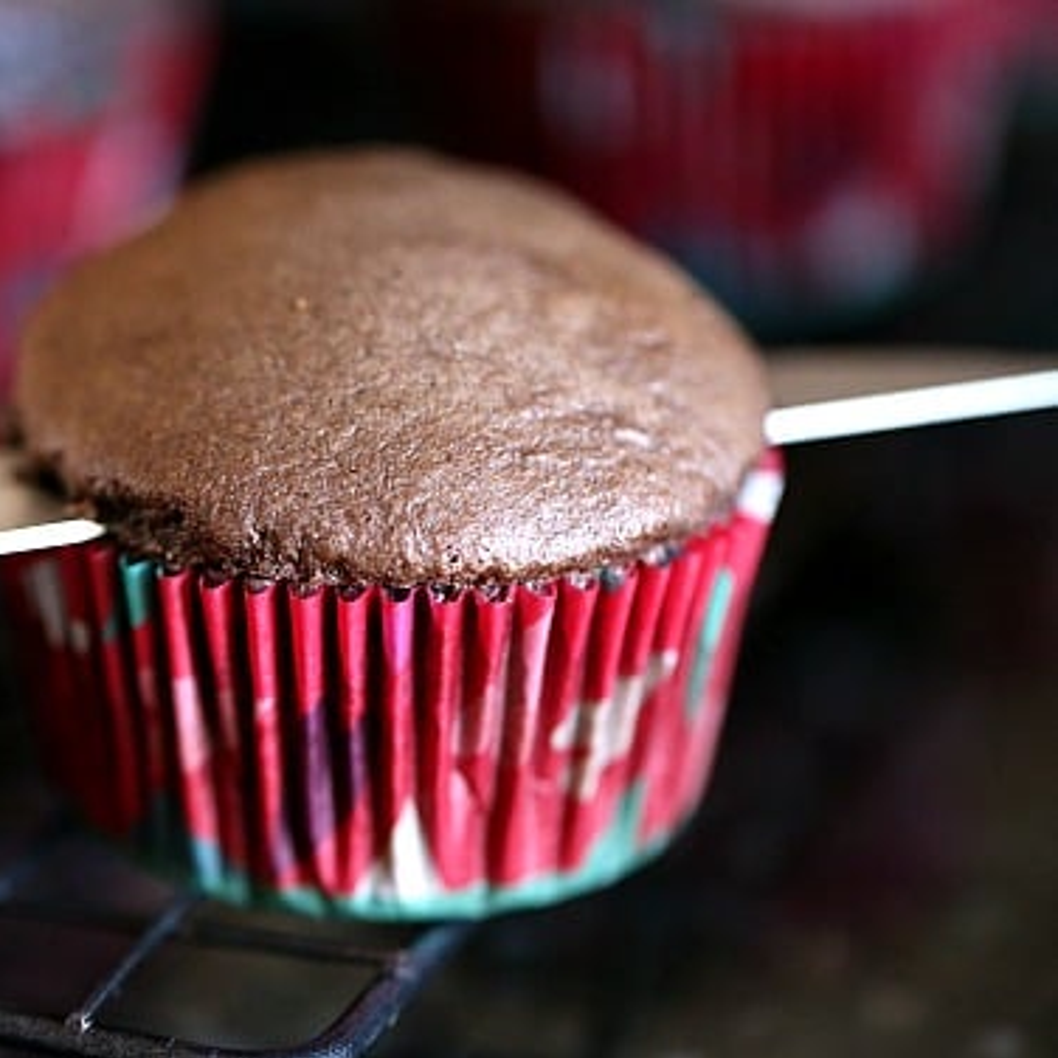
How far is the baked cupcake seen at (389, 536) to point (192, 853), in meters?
0.042 m
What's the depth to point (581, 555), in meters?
0.272 m
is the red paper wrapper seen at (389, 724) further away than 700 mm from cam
no
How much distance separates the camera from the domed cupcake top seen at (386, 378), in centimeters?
27.8 cm
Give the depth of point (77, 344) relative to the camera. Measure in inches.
11.6 in
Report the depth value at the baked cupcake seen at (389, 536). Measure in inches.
10.6 in
